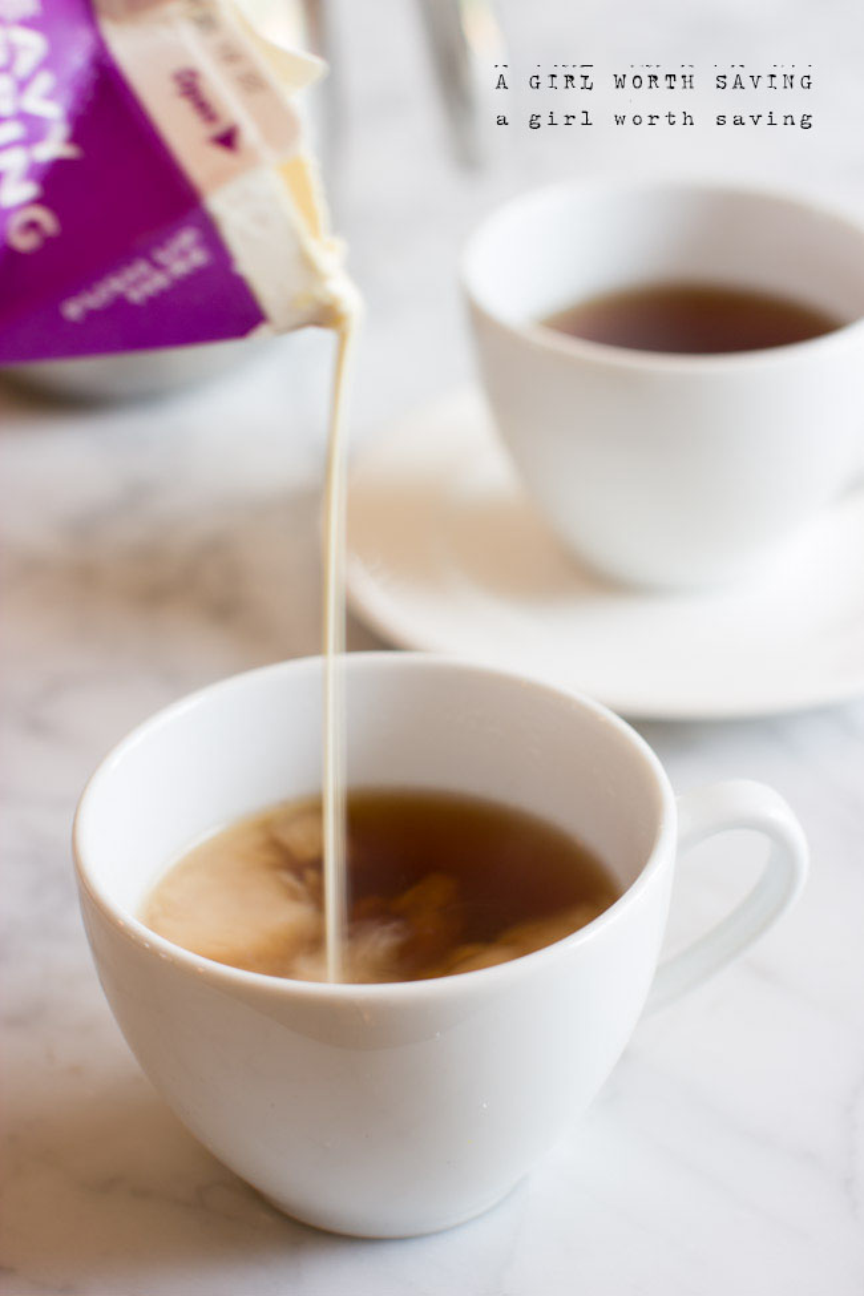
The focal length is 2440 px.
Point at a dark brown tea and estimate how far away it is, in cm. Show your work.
Position in the image: (394, 885)
Endpoints: (146, 901), (609, 877)
Apparent size = √((609 - 146)² + (901 - 877)²) = 464 px
Real size ≈ 7.9 cm
Depth = focal length × real size / apparent size = 2440 × 7.9 / 464 = 41.5 cm
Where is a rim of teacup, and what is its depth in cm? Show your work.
Position in the image: (364, 986)
Endpoints: (77, 864), (673, 816)
Apparent size = √((673 - 77)² + (864 - 816)²) = 598 px
Real size ≈ 8.7 cm
Depth = focal length × real size / apparent size = 2440 × 8.7 / 598 = 35.5 cm
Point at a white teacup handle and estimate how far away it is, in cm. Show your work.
Position in the image: (763, 893)
Endpoints: (651, 1010), (766, 787)
Apparent size = √((766 - 651)² + (1010 - 787)²) = 251 px
Real size ≈ 4.0 cm
Depth = focal length × real size / apparent size = 2440 × 4.0 / 251 = 38.9 cm
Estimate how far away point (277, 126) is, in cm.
43.6
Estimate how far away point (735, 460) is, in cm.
50.8
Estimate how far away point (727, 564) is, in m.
0.532
